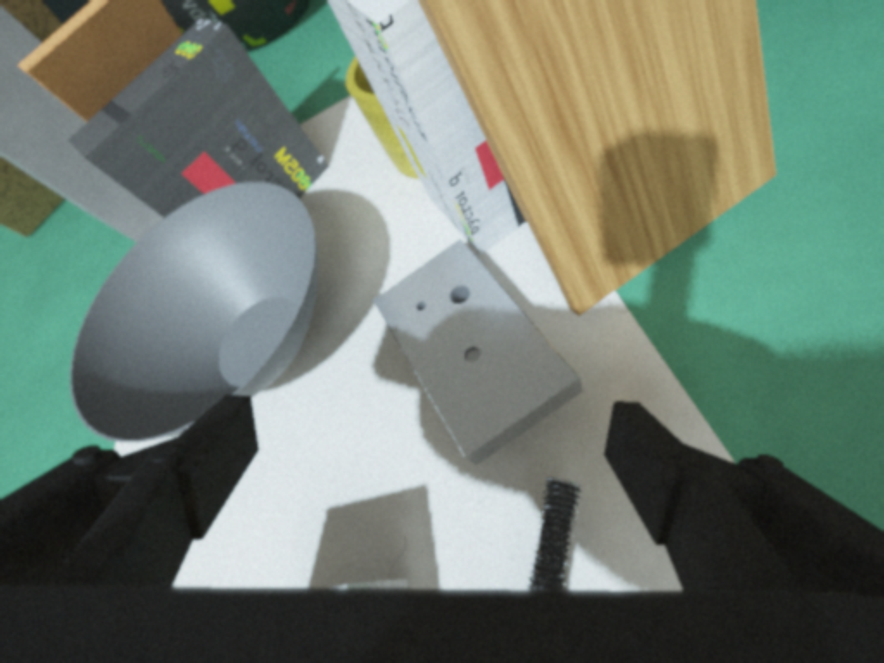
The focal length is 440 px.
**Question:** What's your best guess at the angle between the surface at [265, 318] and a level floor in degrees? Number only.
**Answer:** 0

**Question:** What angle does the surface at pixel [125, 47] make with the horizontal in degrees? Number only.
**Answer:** 61

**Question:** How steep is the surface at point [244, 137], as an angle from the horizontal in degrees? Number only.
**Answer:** 90

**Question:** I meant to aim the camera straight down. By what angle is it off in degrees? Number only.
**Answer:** 33

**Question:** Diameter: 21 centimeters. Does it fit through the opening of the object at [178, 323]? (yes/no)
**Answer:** No.

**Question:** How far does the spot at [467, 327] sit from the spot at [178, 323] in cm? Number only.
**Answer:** 16

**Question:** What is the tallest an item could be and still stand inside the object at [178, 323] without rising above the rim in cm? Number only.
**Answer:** 5

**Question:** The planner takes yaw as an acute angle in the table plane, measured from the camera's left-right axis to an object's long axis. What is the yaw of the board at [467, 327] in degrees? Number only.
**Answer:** 60

